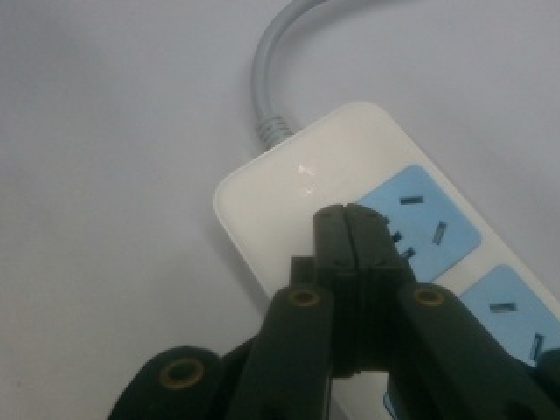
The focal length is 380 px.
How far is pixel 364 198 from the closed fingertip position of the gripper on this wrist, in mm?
18

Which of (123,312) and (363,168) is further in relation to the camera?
(123,312)

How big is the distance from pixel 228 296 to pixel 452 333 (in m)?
0.097

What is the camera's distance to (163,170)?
163 millimetres

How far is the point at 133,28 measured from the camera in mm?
191

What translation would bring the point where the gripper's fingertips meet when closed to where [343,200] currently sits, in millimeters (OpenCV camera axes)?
(3, -12, 10)

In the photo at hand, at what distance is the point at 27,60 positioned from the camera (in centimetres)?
18.9

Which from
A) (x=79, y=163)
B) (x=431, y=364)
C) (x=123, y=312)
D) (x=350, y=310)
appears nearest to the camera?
(x=431, y=364)

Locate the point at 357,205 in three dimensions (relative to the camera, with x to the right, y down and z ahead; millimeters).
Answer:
(25, -1, 119)

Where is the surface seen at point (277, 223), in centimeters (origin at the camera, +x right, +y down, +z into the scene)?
(-0.1, 0.4, 12.1)

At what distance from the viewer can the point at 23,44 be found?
0.192 meters

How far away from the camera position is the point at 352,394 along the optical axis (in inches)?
3.31

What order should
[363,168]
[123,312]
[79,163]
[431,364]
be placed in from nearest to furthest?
[431,364], [363,168], [123,312], [79,163]

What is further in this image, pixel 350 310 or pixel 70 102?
pixel 70 102

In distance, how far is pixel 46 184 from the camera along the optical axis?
165 millimetres

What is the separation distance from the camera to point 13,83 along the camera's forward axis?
0.605ft

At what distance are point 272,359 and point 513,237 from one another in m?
0.127

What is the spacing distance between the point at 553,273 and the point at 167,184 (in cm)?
15.7

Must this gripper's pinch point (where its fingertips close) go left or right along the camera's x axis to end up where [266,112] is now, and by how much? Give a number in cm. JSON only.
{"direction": "left", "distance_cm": 2.3}

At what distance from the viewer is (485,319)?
4.14 inches

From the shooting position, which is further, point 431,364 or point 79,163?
point 79,163

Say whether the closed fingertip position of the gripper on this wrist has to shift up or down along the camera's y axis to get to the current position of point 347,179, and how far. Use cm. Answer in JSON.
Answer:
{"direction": "up", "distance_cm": 1.9}

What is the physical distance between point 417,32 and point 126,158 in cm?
14.7

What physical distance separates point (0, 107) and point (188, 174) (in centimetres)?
9.4

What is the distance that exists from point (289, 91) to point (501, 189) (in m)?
0.100

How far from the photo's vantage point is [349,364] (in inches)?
3.20

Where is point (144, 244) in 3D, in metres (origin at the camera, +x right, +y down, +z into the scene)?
(-0.053, 0.013, 0.153)
